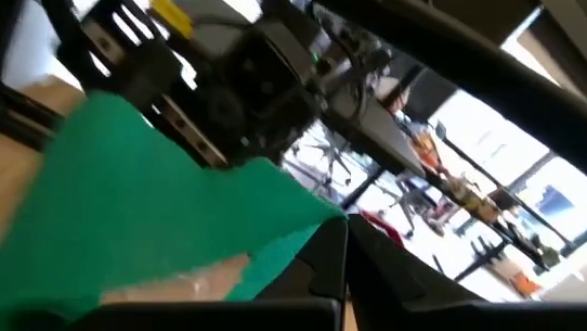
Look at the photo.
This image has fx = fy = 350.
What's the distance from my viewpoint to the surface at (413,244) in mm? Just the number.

3218

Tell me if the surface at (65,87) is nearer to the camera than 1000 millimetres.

yes

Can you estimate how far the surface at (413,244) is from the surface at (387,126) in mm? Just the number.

2446

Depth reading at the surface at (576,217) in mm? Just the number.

3765

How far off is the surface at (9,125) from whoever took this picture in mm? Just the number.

481

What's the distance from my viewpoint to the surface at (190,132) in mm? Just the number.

223

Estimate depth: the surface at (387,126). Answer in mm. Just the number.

1086

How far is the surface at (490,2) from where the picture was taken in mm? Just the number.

2965

